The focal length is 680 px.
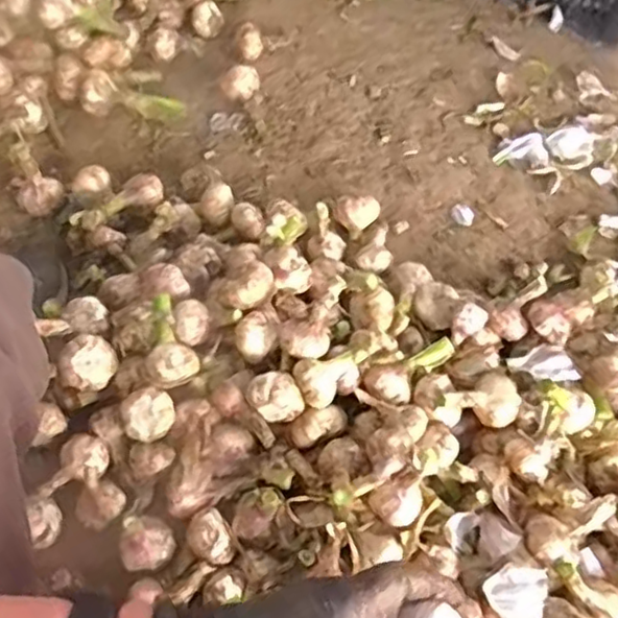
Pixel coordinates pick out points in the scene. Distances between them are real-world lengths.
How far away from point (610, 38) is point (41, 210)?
3.191ft

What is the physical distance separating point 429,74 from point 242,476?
743 mm

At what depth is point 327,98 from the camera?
107.2 centimetres

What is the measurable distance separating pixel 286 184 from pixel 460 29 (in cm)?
49.4

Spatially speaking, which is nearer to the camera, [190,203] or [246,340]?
[246,340]

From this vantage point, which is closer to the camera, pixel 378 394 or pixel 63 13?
pixel 378 394

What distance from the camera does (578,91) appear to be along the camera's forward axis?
1092 mm

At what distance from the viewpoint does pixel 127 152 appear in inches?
39.70

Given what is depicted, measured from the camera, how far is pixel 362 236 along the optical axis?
89.4 centimetres

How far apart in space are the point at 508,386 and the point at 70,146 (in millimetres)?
725

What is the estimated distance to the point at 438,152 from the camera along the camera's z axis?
0.996 meters

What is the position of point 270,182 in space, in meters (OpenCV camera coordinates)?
(-0.053, -0.177, 0.950)

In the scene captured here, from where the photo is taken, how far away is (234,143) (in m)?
0.995

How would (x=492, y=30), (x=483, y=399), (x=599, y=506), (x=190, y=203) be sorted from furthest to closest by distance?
1. (x=492, y=30)
2. (x=190, y=203)
3. (x=483, y=399)
4. (x=599, y=506)

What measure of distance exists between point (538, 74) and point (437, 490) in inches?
29.75

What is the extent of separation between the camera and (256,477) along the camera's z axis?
0.682 meters

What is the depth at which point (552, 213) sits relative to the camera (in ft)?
3.125

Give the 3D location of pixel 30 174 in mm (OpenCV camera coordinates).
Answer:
(-367, -176, 892)

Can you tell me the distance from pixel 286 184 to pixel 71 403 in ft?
1.395

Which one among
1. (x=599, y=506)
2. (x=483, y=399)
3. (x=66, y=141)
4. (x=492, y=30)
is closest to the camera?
(x=599, y=506)

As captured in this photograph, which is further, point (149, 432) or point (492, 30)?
point (492, 30)

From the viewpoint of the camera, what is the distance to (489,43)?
1157mm

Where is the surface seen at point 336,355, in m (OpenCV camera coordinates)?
(0.028, 0.048, 0.702)
